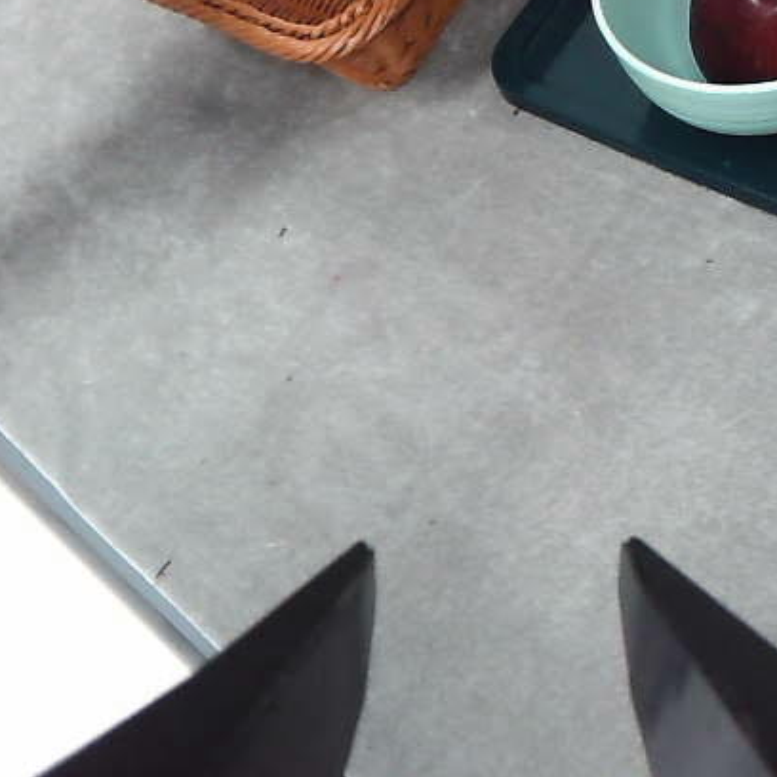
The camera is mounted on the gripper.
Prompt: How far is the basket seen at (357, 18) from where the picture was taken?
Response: ~0.351 m

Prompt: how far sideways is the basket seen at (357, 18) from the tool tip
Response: Left by 0.056 m

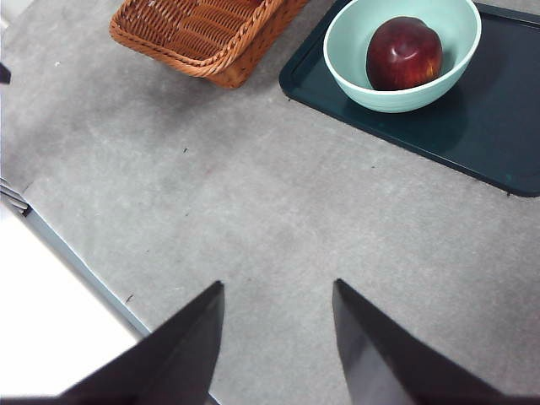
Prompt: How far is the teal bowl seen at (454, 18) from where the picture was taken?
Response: ~0.316 m

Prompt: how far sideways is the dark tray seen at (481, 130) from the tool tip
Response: Right by 0.166 m

